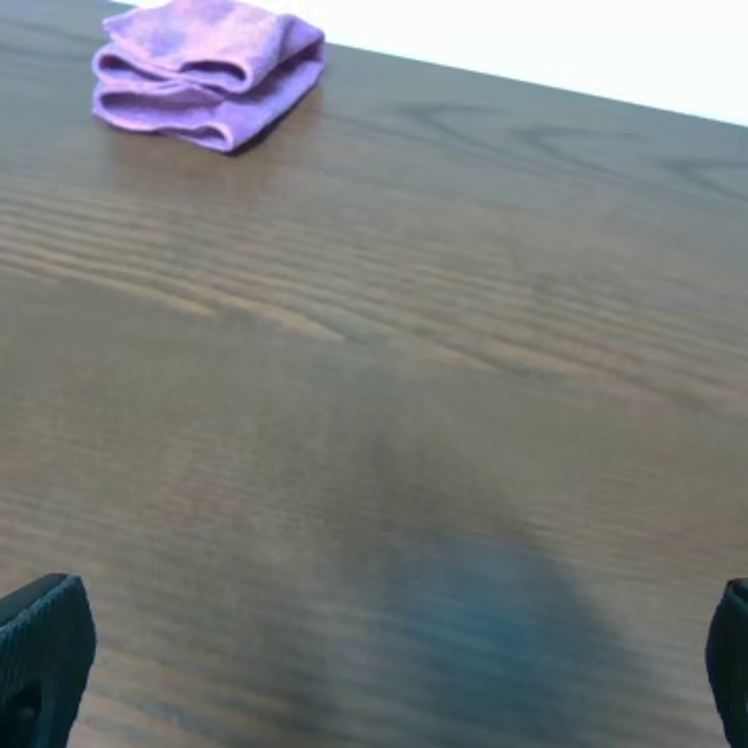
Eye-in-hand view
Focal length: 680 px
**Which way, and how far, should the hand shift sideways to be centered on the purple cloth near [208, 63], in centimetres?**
11.3 centimetres left.

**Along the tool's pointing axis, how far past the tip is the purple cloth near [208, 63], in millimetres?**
373 millimetres.

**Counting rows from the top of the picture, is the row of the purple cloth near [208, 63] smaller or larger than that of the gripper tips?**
Smaller.

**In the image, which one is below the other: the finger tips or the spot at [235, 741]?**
The spot at [235, 741].

